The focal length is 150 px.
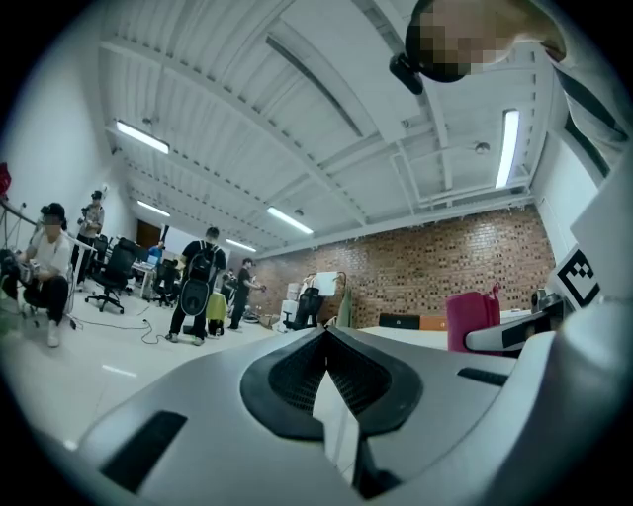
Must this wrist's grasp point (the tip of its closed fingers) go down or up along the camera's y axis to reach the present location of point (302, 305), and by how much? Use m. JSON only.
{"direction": "down", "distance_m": 0.863}

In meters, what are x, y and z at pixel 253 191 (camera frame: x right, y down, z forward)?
(-1.495, -1.346, 2.968)

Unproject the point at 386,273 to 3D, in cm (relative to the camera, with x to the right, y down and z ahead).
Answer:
(120.8, 39.1, 268.0)

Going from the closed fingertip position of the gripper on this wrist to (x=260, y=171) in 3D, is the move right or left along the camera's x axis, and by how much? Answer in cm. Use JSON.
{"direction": "left", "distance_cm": 113.1}

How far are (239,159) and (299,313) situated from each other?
287.8 centimetres

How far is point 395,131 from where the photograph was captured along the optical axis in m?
1.23

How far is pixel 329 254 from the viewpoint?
378.6cm

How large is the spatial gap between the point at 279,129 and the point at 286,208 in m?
1.89

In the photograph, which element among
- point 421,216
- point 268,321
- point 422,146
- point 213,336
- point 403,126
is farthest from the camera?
point 268,321

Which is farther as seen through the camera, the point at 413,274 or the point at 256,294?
the point at 256,294

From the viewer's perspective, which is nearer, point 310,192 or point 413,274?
point 413,274

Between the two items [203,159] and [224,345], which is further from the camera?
[203,159]

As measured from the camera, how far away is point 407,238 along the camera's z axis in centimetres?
261.4

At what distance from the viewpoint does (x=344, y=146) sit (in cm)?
184.8

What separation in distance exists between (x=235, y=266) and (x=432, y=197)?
6.54m

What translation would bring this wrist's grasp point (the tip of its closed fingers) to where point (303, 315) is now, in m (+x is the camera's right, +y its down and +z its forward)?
(-0.330, 1.024, 2.306)

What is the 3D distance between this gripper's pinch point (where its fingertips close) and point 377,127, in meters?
1.86

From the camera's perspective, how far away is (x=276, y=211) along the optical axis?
288.1 centimetres

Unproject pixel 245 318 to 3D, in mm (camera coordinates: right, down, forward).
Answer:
(-2320, 2017, 4042)

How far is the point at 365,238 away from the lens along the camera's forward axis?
128.51 inches

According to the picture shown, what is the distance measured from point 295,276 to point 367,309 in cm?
240.1

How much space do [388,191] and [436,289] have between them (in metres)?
1.89

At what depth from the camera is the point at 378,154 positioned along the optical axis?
1882 mm

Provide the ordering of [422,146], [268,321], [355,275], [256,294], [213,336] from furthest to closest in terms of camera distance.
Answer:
[256,294] → [268,321] → [355,275] → [213,336] → [422,146]

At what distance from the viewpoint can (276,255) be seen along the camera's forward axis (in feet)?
18.16

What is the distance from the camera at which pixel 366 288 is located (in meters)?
2.83

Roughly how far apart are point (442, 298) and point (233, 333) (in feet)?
12.27
